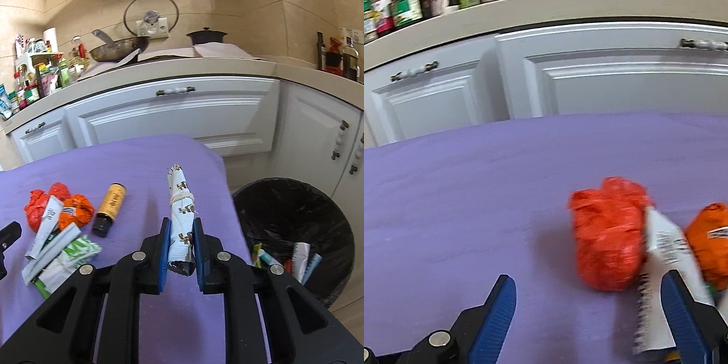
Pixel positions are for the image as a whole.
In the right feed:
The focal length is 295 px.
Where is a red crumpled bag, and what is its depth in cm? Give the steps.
Position in the image: (608, 239)
Edge pixels: (574, 239), (644, 230)
Apparent size = √((644 - 574)² + (239 - 230)²) = 71 px
Physical size ≈ 4.1 cm
Depth = focal length · physical size / apparent size = 295 · 4.1 / 71 = 17.0 cm
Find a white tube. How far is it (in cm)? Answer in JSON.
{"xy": [667, 253], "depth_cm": 15.8}
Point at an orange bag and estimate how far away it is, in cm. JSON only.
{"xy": [716, 244], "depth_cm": 15.9}
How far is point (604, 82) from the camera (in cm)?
50.9
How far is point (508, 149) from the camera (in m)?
0.314
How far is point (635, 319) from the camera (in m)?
0.160
